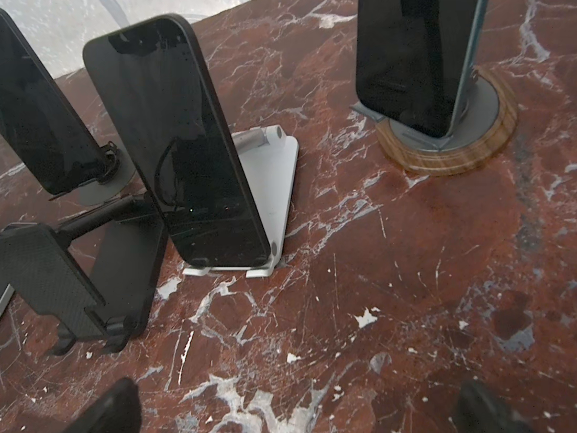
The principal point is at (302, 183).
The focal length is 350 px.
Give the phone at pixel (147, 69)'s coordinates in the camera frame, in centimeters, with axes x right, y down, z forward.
[-7.6, -6.0, 18.4]
